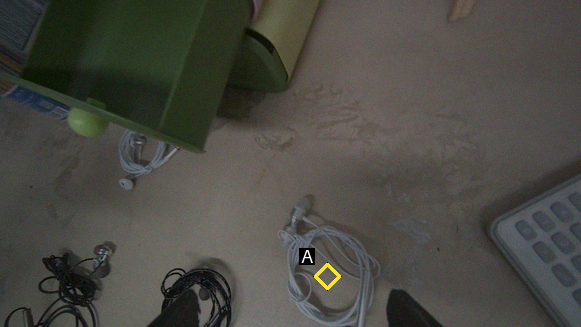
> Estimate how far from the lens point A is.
About 19.1 cm.
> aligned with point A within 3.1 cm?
No.
